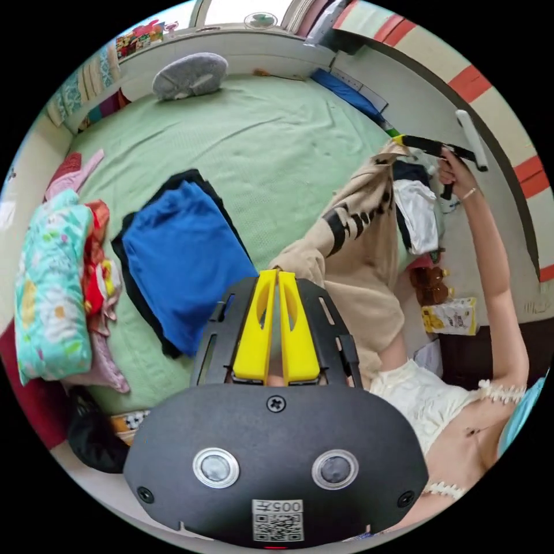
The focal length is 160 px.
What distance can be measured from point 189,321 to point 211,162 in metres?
0.468

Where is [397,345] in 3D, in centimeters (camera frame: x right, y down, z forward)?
(39.8, 21.8, 42.7)

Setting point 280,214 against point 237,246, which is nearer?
point 237,246

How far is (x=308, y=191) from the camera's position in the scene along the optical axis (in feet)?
1.549

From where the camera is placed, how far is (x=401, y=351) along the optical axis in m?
0.433

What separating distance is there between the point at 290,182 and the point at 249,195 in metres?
0.147

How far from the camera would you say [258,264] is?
41.0 cm

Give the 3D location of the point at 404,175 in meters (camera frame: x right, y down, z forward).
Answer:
(0.566, -0.471, 0.494)

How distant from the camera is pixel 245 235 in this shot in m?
0.408

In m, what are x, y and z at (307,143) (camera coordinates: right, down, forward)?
(0.118, -0.544, 0.503)

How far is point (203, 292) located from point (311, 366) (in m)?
0.284

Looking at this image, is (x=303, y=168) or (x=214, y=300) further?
(x=303, y=168)

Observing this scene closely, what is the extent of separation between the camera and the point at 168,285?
0.267 metres

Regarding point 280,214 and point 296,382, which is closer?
point 296,382

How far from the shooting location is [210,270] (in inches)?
12.26

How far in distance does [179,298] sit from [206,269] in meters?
0.080

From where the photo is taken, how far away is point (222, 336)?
7.5 centimetres

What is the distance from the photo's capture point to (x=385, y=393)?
15.29 inches

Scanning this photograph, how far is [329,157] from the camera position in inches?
20.28

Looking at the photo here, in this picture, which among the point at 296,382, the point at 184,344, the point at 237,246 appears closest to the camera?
the point at 296,382

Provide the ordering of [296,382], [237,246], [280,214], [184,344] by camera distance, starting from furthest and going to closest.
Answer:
[280,214], [237,246], [184,344], [296,382]

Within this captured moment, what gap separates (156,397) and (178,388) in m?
0.088

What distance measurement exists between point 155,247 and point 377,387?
2.419ft
